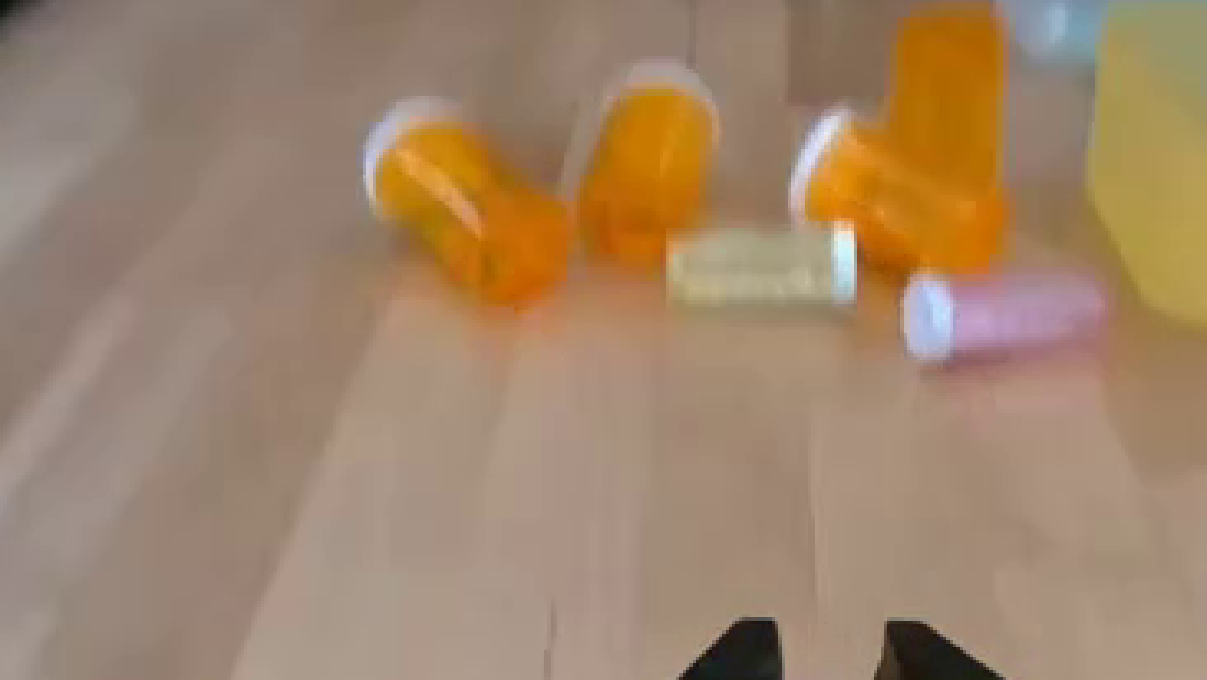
the orange bottle at (479, 216) span across: 0.038m
the orange bottle at (479, 216) max extent: 0.082m
the orange bottle at (479, 216) distance from lens: 0.350m
the pink bottle at (1014, 311) depth estimate: 0.343m
